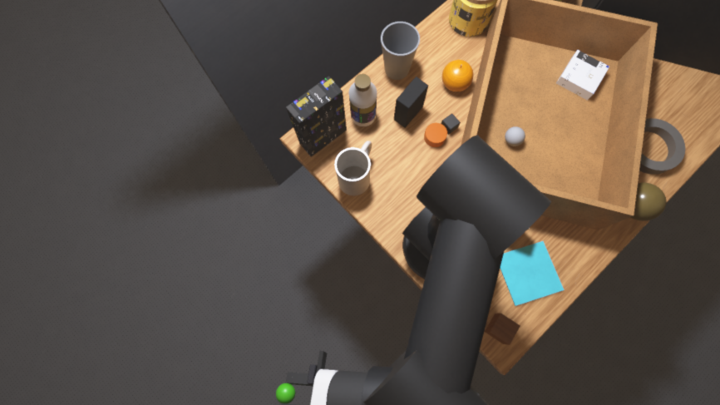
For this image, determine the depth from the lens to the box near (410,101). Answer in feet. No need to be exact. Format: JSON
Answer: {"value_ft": 3}
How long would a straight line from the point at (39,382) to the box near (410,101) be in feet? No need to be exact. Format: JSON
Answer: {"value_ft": 6}
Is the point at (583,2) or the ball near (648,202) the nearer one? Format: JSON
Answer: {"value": "ball near (648,202)"}
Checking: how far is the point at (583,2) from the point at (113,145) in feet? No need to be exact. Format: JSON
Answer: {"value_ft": 6}
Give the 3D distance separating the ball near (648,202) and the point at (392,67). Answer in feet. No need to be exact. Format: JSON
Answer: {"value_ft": 2}
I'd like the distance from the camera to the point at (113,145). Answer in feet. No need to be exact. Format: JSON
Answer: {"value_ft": 6}
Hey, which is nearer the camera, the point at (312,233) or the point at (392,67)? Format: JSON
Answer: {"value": "point at (392,67)"}
